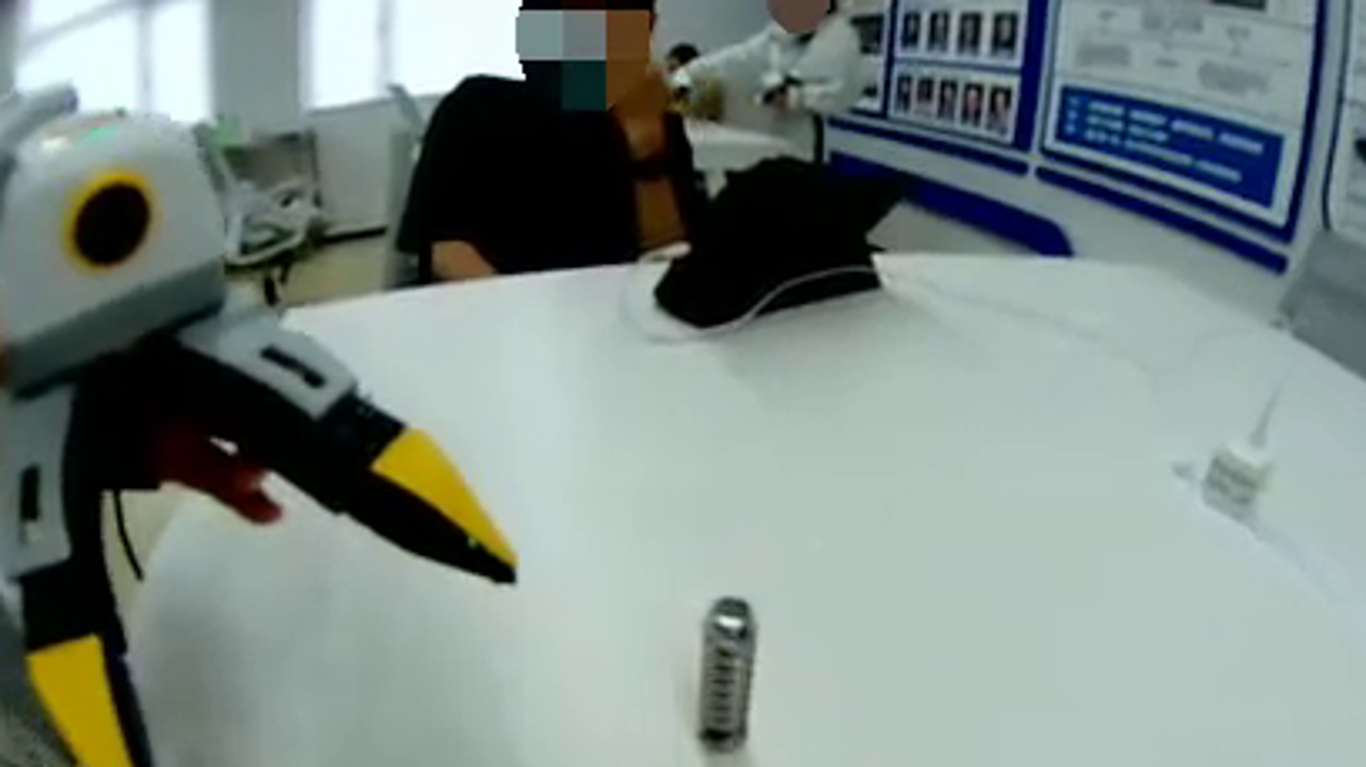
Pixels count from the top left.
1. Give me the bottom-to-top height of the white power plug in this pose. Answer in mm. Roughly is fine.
Approximately 41 millimeters.
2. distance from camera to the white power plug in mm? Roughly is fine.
Approximately 334 millimeters.
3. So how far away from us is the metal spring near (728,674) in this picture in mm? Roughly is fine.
Approximately 196 millimeters.
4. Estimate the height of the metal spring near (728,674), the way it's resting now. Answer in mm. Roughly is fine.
Approximately 41 millimeters.
